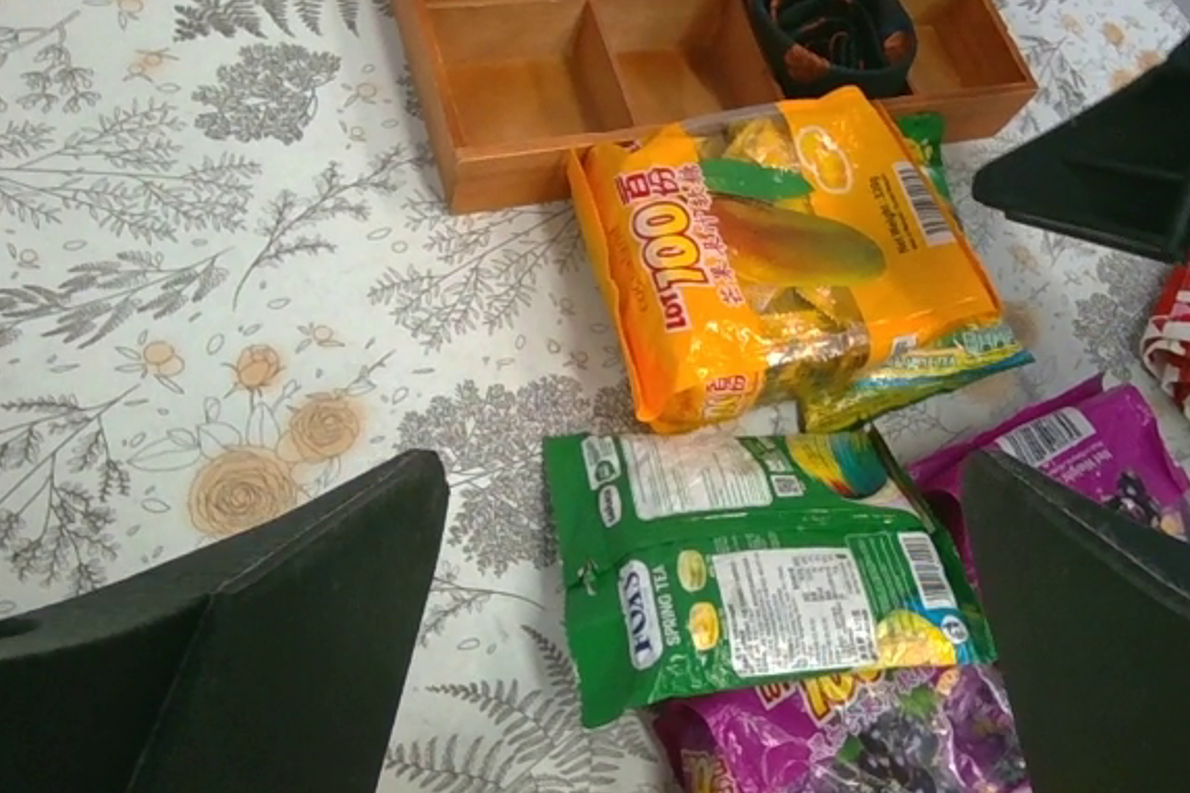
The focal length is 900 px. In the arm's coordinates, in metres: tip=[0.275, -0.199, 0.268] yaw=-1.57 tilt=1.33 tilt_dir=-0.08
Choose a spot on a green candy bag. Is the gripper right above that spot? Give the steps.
Green candy bag: at (763, 563)
Where the gripper would land: (525, 645)
Gap right in the image ≈ 0.083 m
Gap up in the image ≈ 0.028 m
Image right, in the arm's axes = (cos(yaw), sin(yaw)) = (cos(-1.57), sin(-1.57)) = (0.001, -1.000)
Image up, in the arm's axes = (-sin(yaw), cos(yaw)) = (1.000, 0.001)
Move = gap right * image right + gap up * image up = 0.083 * (0.001, -1.000) + 0.028 * (1.000, 0.001) = (0.028, -0.083) m
New position = tip + move = (0.275, -0.199) + (0.028, -0.083) = (0.303, -0.282) m
Length of the move = sqrt(0.028^2 + (-0.083)^2) = 0.088 m
Lined up (within 0.02 m)? 0.088 >= 0.02, so no
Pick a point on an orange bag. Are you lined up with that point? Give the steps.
Orange bag: at (786, 264)
Where the gripper would land: (525, 645)
Gap right in the image ≈ 0.091 m
Gap up in the image ≈ 0.158 m
Image right, in the arm's axes = (cos(yaw), sin(yaw)) = (cos(-1.57), sin(-1.57)) = (0.001, -1.000)
Image up, in the arm's axes = (-sin(yaw), cos(yaw)) = (1.000, 0.001)
Move = gap right * image right + gap up * image up = 0.091 * (0.001, -1.000) + 0.158 * (1.000, 0.001) = (0.158, -0.091) m
New position = tip + move = (0.275, -0.199) + (0.158, -0.091) = (0.433, -0.290) m
Length of the move = sqrt(0.158^2 + (-0.091)^2) = 0.182 m
Lined up (within 0.02 m)? 0.182 >= 0.02, so no
